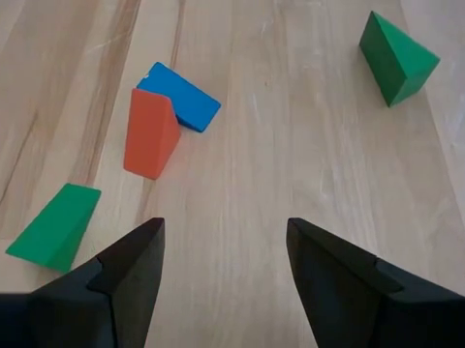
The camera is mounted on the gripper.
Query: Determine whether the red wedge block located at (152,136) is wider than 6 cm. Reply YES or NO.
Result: NO.
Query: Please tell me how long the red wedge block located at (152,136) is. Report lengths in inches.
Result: In the real world, the longest dimension of the red wedge block located at (152,136) is about 2 in.
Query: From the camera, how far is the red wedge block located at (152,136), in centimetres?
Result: Looking through the camera, the red wedge block located at (152,136) is about 21 cm away.
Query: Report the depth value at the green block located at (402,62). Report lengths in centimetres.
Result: The z-distance from the camera to the green block located at (402,62) is 20 cm.
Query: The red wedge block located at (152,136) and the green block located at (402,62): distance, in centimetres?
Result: The estimated distance from the green block located at (402,62) to the red wedge block located at (152,136) is 17 cm.
